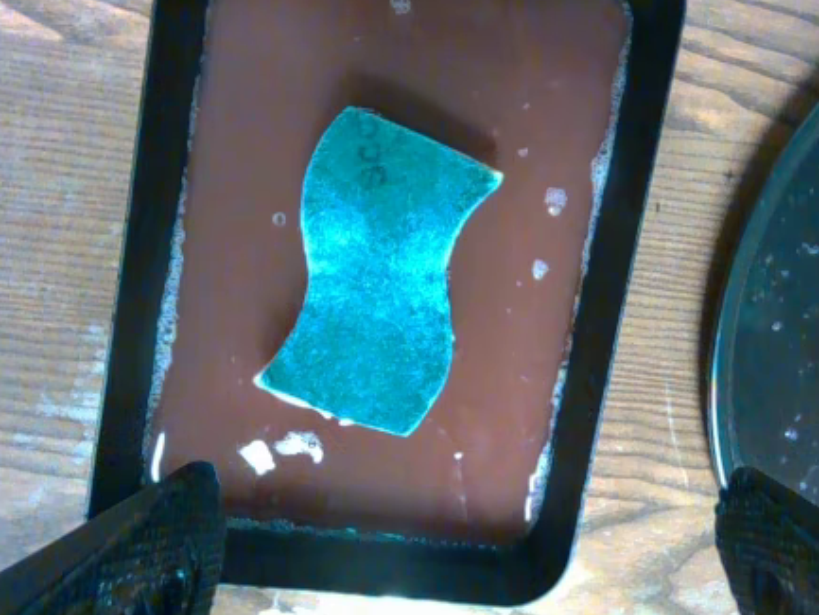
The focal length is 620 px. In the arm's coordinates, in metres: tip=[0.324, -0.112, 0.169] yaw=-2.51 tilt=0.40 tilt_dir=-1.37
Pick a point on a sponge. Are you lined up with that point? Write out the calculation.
Sponge: at (377, 267)
Where the gripper would land: (402, 329)
Error right in the picture ≈ -0.010 m
Error up in the picture ≈ 0.025 m
Picture right, in the arm's axes = (cos(yaw), sin(yaw)) = (cos(-2.51), sin(-2.51)) = (-0.807, -0.590)
Picture up, in the arm's axes = (-sin(yaw), cos(yaw)) = (0.590, -0.807)
Move = error right × picture right + error up × picture up = -0.010 × (-0.807, -0.590) + 0.025 × (0.590, -0.807) = (0.023, -0.014) m
Target = tip + move = (0.324, -0.112) + (0.023, -0.014) = (0.347, -0.126) m
Length of the move = √(0.023² + (-0.014)²) = 0.027 m
Lined up (within 0.02 m)? 0.027 ≥ 0.02, so no
